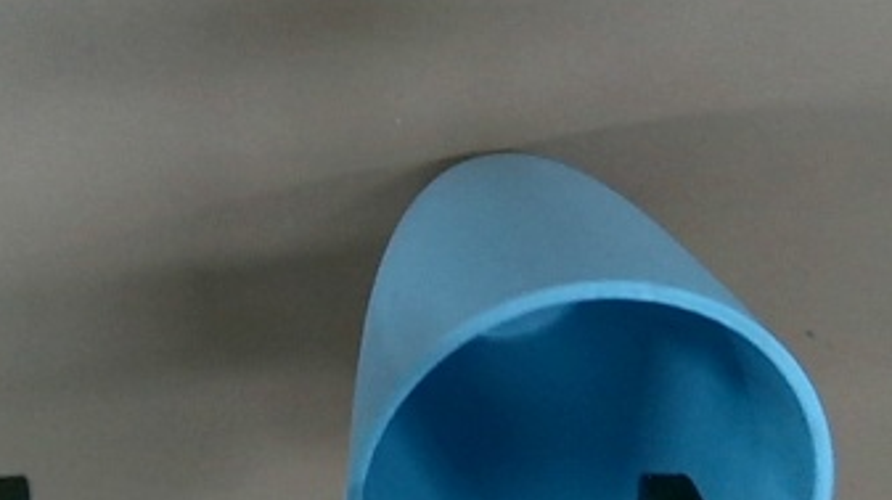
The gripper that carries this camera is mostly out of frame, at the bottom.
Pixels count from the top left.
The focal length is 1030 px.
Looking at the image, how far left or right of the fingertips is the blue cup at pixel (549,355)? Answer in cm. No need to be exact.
Estimate: 5 cm right.

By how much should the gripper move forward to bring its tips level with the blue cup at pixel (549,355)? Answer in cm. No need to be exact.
Around 9 cm forward.

